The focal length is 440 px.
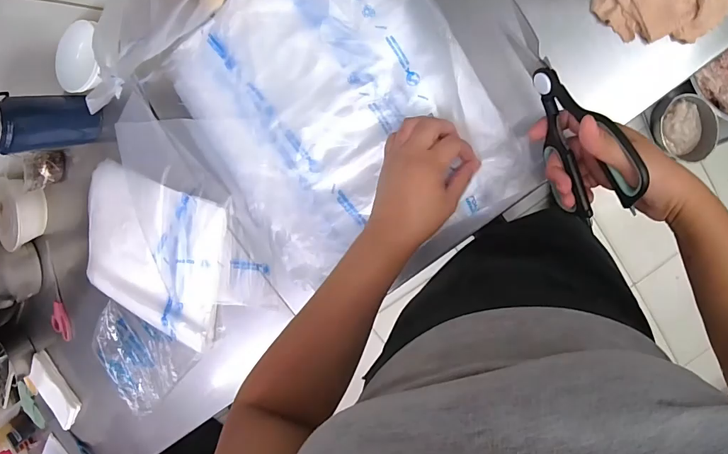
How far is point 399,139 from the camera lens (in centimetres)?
41.0

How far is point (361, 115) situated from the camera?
0.456 meters

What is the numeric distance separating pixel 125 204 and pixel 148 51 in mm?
275

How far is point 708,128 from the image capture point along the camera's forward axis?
2.981ft

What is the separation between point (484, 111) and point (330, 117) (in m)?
0.166

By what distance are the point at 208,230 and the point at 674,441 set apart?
1.773ft

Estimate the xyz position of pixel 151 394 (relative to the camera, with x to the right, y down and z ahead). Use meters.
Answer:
(-0.395, 0.292, 0.676)

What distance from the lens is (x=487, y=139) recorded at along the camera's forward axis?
421 mm

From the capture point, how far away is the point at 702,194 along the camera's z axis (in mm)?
267

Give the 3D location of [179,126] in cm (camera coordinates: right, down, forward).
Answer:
(-25.1, -13.4, 53.8)

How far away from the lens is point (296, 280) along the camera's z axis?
51.5cm

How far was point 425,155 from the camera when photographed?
0.383 m

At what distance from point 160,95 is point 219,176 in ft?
0.520

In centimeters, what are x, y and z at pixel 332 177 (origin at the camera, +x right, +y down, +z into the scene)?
(-3.5, -5.6, 48.5)

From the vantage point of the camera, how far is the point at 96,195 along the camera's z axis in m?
0.602

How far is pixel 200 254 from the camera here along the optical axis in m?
0.554

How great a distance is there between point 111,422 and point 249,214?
1192 mm
